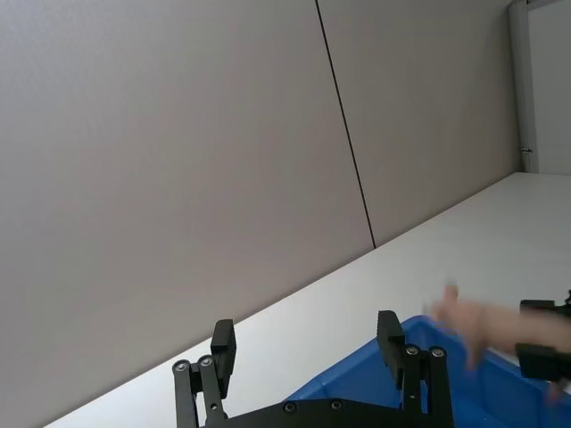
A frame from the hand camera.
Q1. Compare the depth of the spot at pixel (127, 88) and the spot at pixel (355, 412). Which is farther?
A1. the spot at pixel (127, 88)

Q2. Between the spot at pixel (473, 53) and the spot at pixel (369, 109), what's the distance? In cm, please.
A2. about 27.1 cm

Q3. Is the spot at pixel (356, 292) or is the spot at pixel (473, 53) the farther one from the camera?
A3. the spot at pixel (473, 53)

